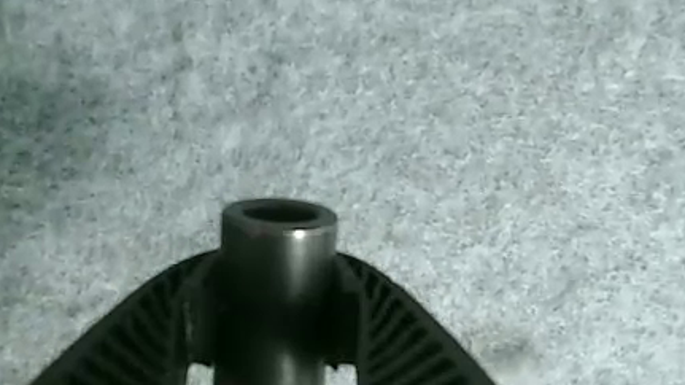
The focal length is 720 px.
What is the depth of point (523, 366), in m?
0.213
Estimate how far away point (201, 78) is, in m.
0.194
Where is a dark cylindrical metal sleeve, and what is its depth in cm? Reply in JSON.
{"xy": [272, 276], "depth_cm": 11.3}
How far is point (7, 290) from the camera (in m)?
0.182
